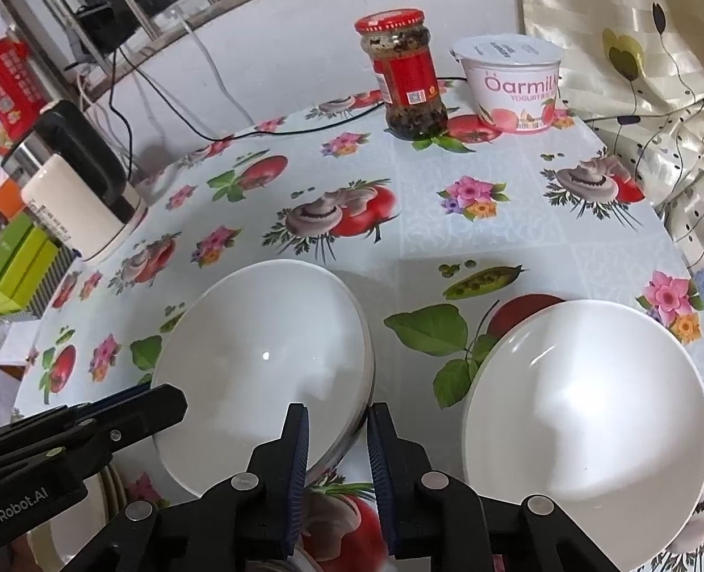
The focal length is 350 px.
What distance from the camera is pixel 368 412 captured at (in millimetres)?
116

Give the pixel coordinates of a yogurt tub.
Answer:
(513, 83)

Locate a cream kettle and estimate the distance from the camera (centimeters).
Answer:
(76,199), 35.8 centimeters

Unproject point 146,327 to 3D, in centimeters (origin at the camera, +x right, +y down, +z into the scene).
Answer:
(-19.7, 3.6, 29.4)

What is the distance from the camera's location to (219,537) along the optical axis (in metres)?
0.053

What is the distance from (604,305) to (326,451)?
0.127m

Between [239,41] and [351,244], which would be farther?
[239,41]

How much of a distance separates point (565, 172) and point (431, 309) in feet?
0.603

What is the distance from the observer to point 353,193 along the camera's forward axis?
312 mm

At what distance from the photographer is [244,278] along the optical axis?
17.0 centimetres

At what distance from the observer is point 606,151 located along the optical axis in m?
0.247

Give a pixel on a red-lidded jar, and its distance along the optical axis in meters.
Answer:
(405, 74), 0.279 meters

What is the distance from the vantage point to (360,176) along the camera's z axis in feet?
1.067

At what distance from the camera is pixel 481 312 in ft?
0.662

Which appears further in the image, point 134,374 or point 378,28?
point 134,374

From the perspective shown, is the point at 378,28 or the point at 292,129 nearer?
the point at 378,28

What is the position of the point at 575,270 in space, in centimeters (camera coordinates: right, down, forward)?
(14.8, -1.4, 19.7)

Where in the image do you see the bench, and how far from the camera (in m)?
(476, 244), 0.234 m

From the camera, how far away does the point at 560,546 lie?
49mm

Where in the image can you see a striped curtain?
(646, 51)

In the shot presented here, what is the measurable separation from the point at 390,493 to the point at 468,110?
399 mm

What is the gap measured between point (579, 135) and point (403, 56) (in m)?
0.189
